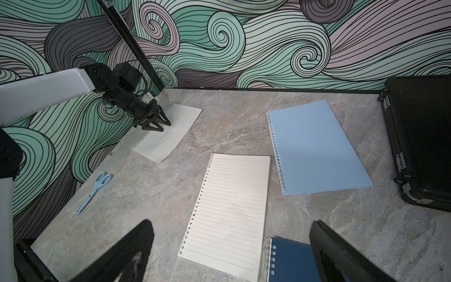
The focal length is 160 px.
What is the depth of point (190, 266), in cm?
33.7
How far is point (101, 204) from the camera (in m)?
0.50
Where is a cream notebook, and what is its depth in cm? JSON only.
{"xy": [231, 195], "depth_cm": 40.2}
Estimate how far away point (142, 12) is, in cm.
61.0
